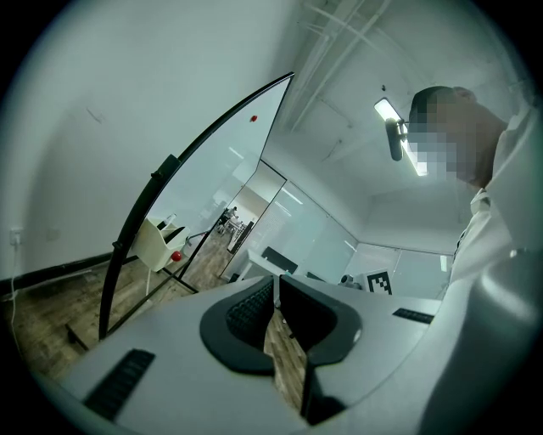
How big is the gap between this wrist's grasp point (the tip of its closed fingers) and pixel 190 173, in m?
0.376

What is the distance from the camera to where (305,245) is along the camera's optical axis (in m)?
2.490

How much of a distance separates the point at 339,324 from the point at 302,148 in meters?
3.015

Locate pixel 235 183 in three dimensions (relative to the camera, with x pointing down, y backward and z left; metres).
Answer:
(-0.243, -0.964, 0.289)

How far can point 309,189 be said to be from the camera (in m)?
2.562

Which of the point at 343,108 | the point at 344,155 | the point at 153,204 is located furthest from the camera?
the point at 344,155

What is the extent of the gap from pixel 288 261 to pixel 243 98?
8.117ft

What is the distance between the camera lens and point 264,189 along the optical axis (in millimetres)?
2520

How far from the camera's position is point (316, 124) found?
215.7 cm

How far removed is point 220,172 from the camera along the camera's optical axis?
542 millimetres

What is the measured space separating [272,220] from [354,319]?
233.1cm

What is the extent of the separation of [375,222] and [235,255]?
128.06 inches

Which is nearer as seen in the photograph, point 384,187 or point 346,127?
point 346,127

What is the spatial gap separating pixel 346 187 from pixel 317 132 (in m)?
1.427

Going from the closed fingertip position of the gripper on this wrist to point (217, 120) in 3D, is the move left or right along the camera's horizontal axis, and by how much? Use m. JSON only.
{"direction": "left", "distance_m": 0.159}

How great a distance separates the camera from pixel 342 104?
59.23 inches

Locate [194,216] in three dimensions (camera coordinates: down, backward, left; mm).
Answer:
(11, -599, 400)

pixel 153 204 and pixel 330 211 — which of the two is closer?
pixel 153 204

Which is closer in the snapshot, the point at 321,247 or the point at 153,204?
the point at 153,204

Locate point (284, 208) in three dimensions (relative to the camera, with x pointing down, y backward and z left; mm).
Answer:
(-108, -2447, -236)

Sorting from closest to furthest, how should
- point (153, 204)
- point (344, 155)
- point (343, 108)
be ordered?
point (153, 204), point (343, 108), point (344, 155)

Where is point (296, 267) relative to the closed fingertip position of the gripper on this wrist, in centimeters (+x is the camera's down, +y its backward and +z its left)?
(100.4, -230.2, -47.2)

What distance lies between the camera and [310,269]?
8.123 ft

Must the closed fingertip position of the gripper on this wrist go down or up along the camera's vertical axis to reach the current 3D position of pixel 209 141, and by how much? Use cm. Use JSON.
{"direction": "up", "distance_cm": 25.7}

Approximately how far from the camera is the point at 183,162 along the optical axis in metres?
0.269

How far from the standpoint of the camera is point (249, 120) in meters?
0.409

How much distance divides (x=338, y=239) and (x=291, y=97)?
9.645 feet
